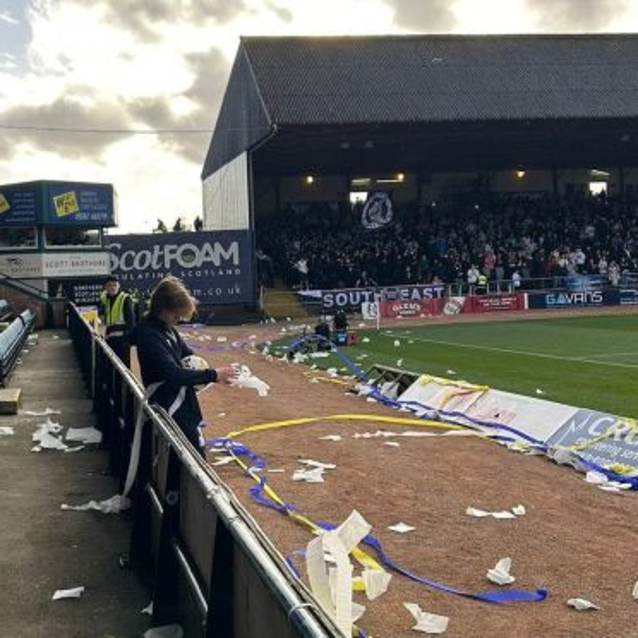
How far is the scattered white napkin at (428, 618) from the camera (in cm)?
509.8
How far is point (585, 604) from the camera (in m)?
5.355
